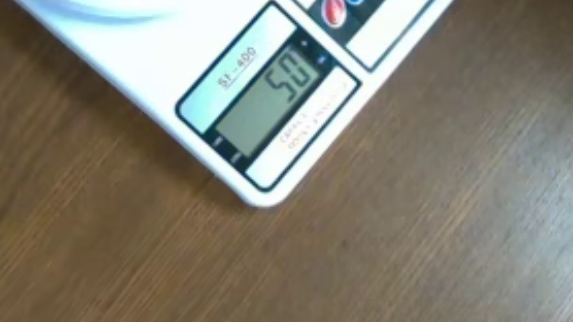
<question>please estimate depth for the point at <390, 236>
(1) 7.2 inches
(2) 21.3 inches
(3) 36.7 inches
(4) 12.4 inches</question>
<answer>4</answer>
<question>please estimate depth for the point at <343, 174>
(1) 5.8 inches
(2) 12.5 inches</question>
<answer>2</answer>
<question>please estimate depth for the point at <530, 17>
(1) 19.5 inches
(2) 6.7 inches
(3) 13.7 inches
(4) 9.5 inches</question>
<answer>3</answer>
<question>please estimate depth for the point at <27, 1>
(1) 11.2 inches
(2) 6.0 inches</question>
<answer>1</answer>
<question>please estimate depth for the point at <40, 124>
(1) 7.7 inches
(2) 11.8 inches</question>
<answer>2</answer>
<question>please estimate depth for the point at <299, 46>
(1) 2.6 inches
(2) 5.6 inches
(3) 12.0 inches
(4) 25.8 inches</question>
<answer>3</answer>
